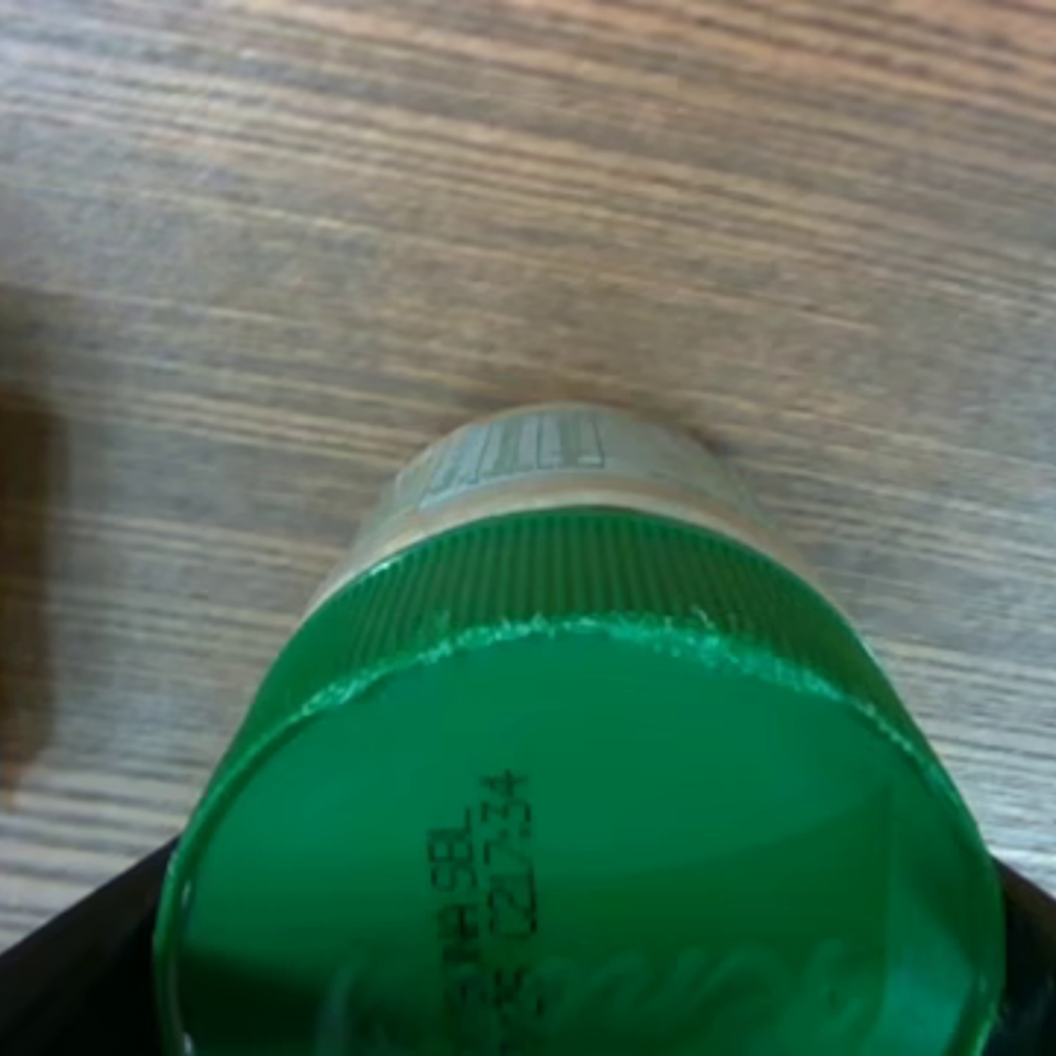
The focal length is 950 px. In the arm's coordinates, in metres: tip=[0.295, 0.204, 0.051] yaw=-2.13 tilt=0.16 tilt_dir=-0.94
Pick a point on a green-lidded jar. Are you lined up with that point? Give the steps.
Green-lidded jar: pixel (579, 834)
Going straight down, the gripper lands at: (572, 874)
Offset right in the picture ≈ -0.001 m
Offset up in the picture ≈ 0.018 m
Picture right, in the arm's axes = (cos(yaw), sin(yaw)) = (cos(-2.13), sin(-2.13)) = (-0.531, -0.848)
Picture up, in the arm's axes = (-sin(yaw), cos(yaw)) = (0.848, -0.531)
Move = offset right × picture right + offset up × picture up = -0.001 × (-0.531, -0.848) + 0.018 × (0.848, -0.531) = (0.016, -0.009) m
Goal = tip + move = (0.295, 0.204) + (0.016, -0.009) = (0.311, 0.195) m
Distance to move = √(0.016² + (-0.009)²) = 0.018 m
Lined up (within 0.02 m)? 0.018 < 0.02, so yes
